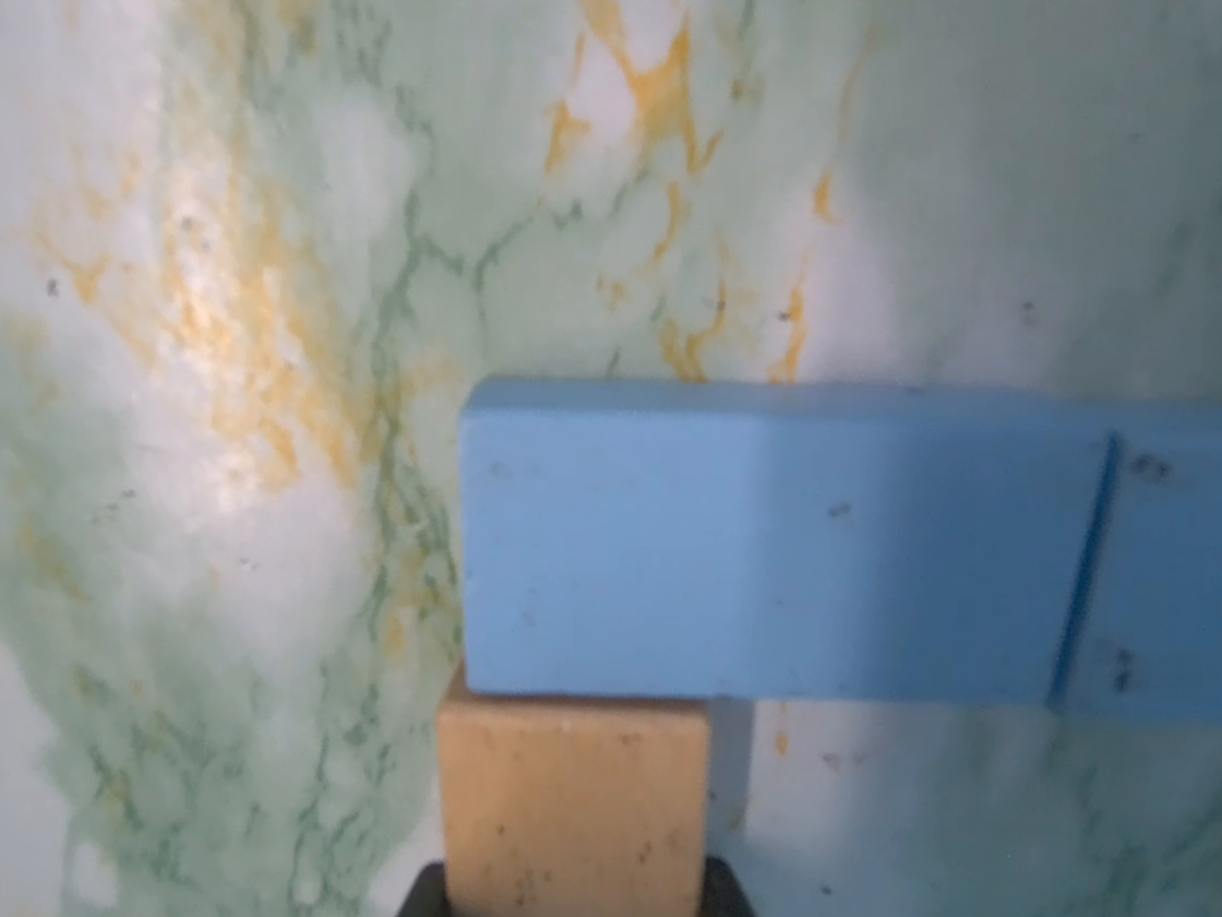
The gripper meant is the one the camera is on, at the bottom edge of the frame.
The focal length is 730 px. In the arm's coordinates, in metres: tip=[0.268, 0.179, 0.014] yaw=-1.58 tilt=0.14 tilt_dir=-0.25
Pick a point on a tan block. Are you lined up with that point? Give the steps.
Tan block: pixel (574, 845)
Where the gripper would land: (549, 905)
Offset right in the image ≈ 0.002 m
Offset up in the image ≈ 0.017 m
Image right, in the arm's axes = (cos(yaw), sin(yaw)) = (cos(-1.58), sin(-1.58)) = (-0.009, -1.000)
Image up, in the arm's axes = (-sin(yaw), cos(yaw)) = (1.000, -0.009)
Move = offset right × image right + offset up × image up = 0.002 × (-0.009, -1.000) + 0.017 × (1.000, -0.009) = (0.017, -0.002) m
Target = tip + move = (0.268, 0.179) + (0.017, -0.002) = (0.285, 0.177) m
Length of the move = √(0.017² + (-0.002)²) = 0.017 m
Lined up (within 0.02 m)? 0.017 < 0.02, so yes
